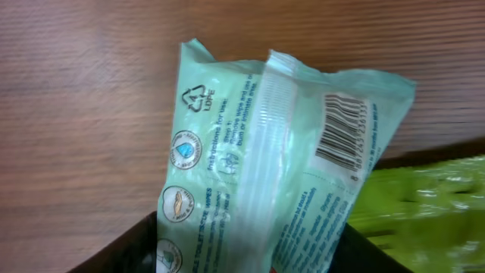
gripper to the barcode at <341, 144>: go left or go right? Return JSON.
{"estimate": "right"}
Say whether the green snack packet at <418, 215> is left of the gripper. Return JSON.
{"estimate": false}
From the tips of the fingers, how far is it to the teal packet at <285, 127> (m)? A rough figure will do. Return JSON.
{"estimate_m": 0.04}
